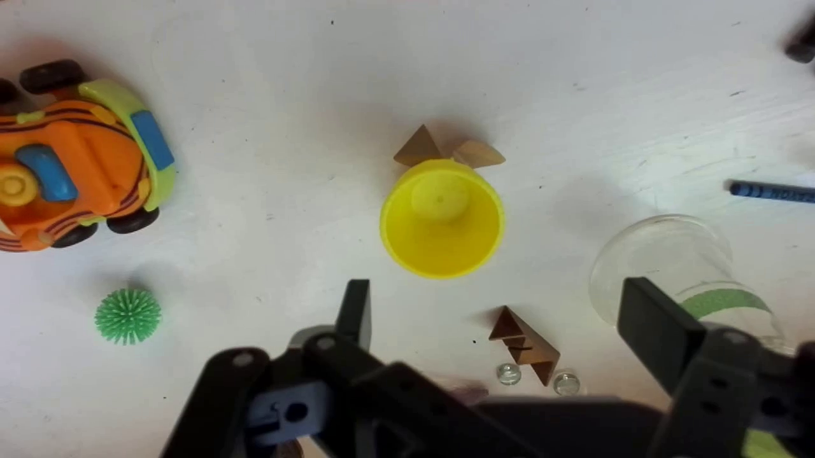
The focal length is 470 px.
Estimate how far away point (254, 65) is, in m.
0.265
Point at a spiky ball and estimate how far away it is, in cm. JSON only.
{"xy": [128, 317], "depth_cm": 31.3}
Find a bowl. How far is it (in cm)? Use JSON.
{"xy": [442, 222], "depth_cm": 25.3}
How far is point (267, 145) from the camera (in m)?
0.286
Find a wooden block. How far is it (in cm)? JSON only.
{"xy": [419, 147], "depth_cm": 24.6}
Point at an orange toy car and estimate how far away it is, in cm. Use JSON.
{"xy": [83, 168], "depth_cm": 22.9}
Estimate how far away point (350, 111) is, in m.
0.276
